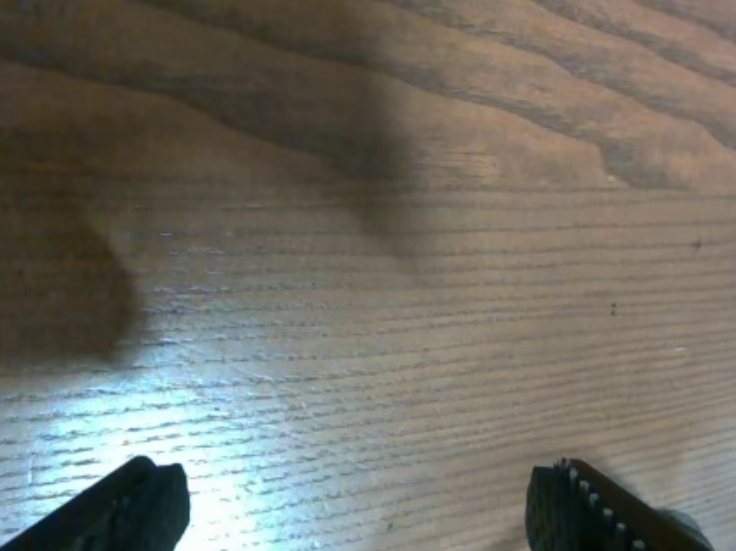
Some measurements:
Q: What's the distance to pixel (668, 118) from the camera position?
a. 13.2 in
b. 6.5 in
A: b
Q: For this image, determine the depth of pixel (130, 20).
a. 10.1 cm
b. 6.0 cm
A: a
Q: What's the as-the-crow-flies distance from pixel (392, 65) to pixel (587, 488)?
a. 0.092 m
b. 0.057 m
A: a
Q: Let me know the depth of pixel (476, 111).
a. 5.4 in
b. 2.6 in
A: a
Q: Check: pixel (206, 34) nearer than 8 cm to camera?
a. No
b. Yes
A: a
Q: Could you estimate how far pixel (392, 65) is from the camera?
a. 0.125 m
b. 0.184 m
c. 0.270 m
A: a
